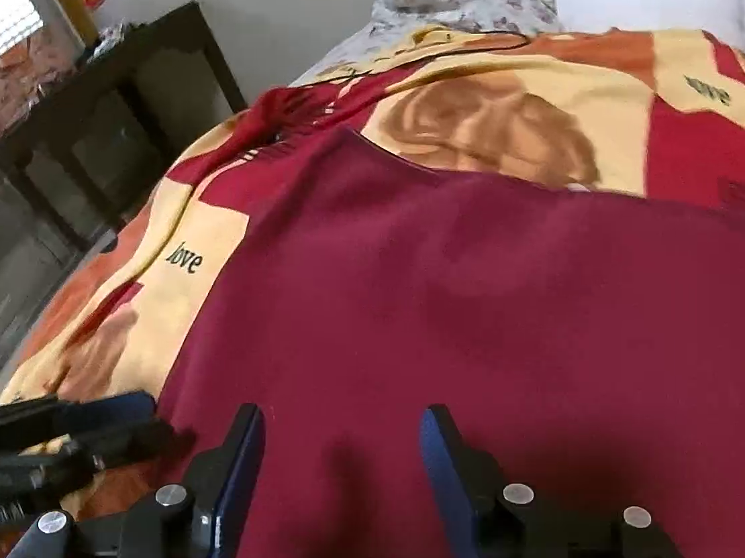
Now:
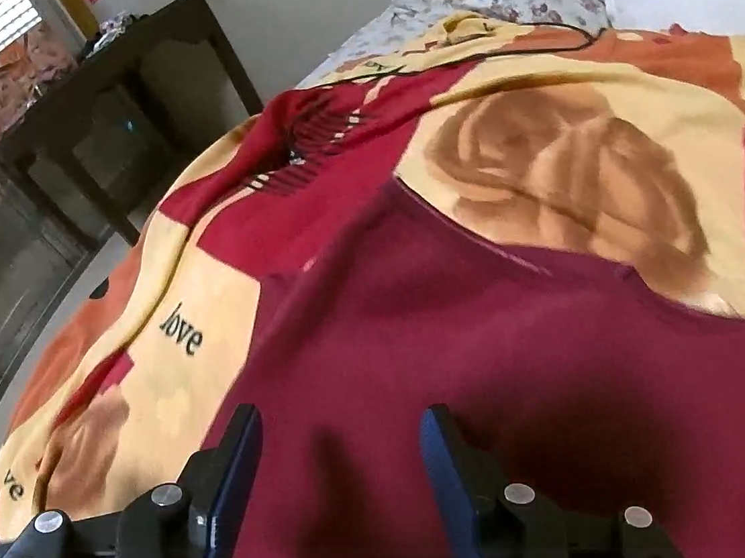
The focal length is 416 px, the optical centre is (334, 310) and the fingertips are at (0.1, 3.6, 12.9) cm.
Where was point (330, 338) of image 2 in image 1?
[297, 227]
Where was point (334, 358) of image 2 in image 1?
[301, 245]
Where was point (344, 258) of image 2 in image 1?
[308, 179]
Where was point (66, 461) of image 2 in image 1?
[76, 369]
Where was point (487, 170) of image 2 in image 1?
[423, 134]
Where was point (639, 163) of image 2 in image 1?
[545, 124]
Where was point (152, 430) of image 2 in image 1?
[156, 326]
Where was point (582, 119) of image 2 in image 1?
[501, 95]
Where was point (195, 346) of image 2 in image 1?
[196, 266]
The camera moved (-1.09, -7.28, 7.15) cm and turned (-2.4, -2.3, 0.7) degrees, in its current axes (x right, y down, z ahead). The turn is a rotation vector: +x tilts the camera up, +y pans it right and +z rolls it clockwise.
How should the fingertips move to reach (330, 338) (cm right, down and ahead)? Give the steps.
Same point in image 1: (297, 227)
Lens distortion: small
Corrected for the turn = (297, 227) rotated by (2.4, 2.3, -0.7) degrees = (312, 209)
Parallax in y = 209 - 338 = -129 px
Pixels from centre = 209 - 310 = -101 px
Depth = (focal length × move down - pixels from centre × move ahead) / parallax = (416 × (-7.28) - (-101) × 7.15) / (-129) = (-3028.48 - (-722.15)) / (-129) = -2306.33 / (-129) = 17.9 cm
Right of the camera = (x - centre x) × depth / focal length = (330 - 334) × 17.9 / 416 = -0.2 cm
Down from the camera = (y - centre y) × depth / focal length = (338 - 310) × 17.9 / 416 = 1.2 cm
From the fingertips = (right, down, depth) - fingertips = (-0.2, 1.2, 17.9) - (0.1, 3.6, 12.9) = (-0.3, -2.4, 5.0) cm
Between the fingers? no
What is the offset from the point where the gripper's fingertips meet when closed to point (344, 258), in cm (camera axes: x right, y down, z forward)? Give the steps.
Same point in image 1: (308, 179)
Lens distortion: too large to triangulate
Depth ≈ 17.8 cm
Right of the camera = (x - centre x) × depth / focal length = (344 - 334) × 17.8 / 416 = 0.4 cm
Down from the camera = (y - centre y) × depth / focal length = (258 - 310) × 17.8 / 416 = -2.2 cm
From the fingertips = (right, down, depth) - fingertips = (0.4, -2.2, 17.8) - (0.1, 3.6, 12.9) = (0.3, -5.8, 4.9) cm
Between the fingers? no
